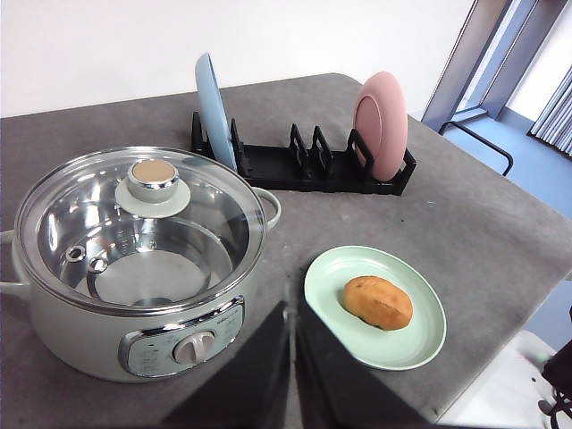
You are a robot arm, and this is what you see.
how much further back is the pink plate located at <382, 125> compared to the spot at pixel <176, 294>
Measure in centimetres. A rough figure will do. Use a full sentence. The pink plate located at <382, 125> is more remote from the camera than the spot at pixel <176, 294> by 19 cm.
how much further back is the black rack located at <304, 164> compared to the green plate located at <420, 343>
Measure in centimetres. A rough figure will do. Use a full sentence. The black rack located at <304, 164> is more remote from the camera than the green plate located at <420, 343> by 19 cm.
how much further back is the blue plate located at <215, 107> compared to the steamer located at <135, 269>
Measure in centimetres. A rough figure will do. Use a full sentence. The blue plate located at <215, 107> is more remote from the camera than the steamer located at <135, 269> by 9 cm.
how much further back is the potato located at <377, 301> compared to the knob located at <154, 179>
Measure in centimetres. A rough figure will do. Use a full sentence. The potato located at <377, 301> is more remote from the camera than the knob located at <154, 179> by 14 cm.
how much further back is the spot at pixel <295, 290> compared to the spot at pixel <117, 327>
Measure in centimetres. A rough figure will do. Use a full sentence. The spot at pixel <295, 290> is more remote from the camera than the spot at pixel <117, 327> by 24 cm.
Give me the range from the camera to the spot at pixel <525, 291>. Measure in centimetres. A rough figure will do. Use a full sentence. From the viewpoint of this photo, the spot at pixel <525, 291> is 69 cm away.
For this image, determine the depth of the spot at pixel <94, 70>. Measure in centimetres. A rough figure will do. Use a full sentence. Looking through the camera, the spot at pixel <94, 70> is about 78 cm away.
